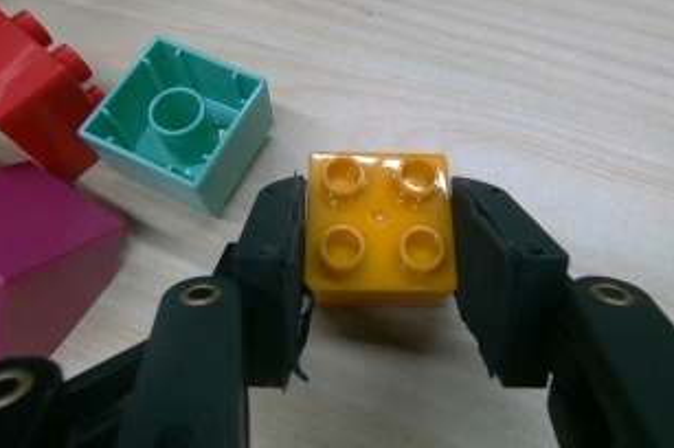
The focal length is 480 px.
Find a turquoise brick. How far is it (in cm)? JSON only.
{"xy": [178, 126], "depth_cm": 12.0}
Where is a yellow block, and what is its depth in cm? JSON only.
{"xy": [378, 209], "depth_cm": 9.5}
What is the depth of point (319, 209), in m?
0.10
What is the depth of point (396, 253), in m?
0.09
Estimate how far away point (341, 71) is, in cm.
14.3
